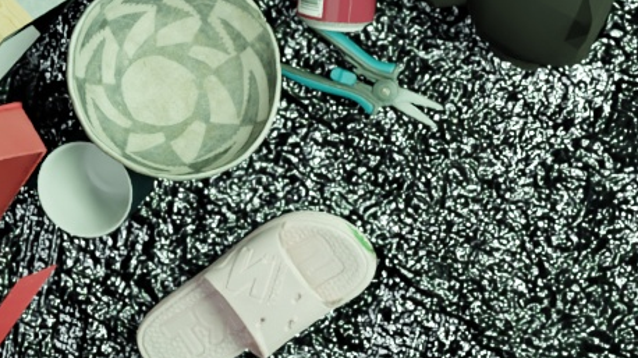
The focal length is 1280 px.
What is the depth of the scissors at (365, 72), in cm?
107.5
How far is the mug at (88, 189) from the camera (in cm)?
111.7
